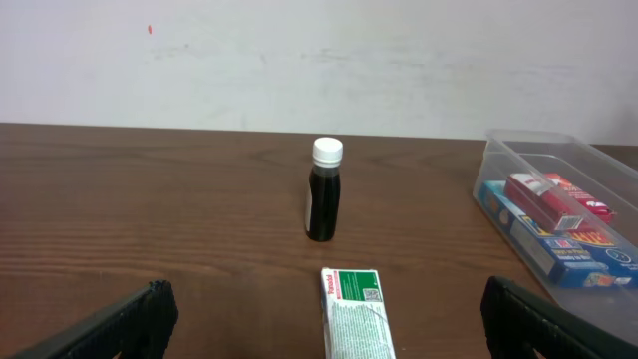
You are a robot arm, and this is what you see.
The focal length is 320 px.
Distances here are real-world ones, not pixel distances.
d(the point at (547, 306), the point at (151, 98))	63.0 centimeters
the point at (188, 185) camera range	44.3 centimeters
the point at (578, 263) distance to camera	31.1 centimeters
depth of the point at (317, 24)	52.3 centimeters
